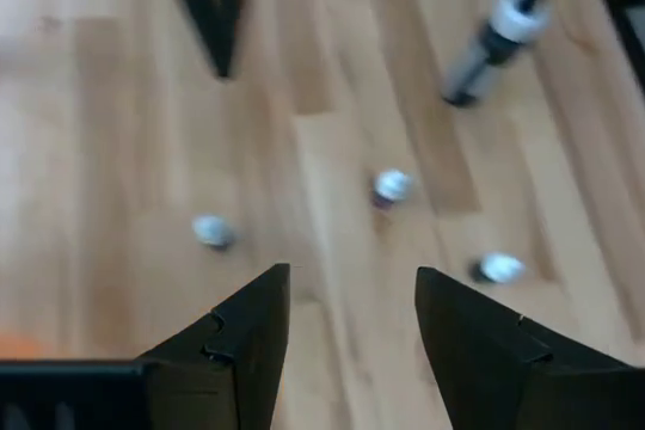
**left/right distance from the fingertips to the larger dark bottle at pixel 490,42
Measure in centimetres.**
9.9 centimetres to the right

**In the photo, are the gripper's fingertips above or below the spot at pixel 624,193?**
below

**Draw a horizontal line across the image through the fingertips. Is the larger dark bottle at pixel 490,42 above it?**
yes

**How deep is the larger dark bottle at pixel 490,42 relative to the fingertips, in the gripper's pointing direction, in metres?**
~0.184 metres

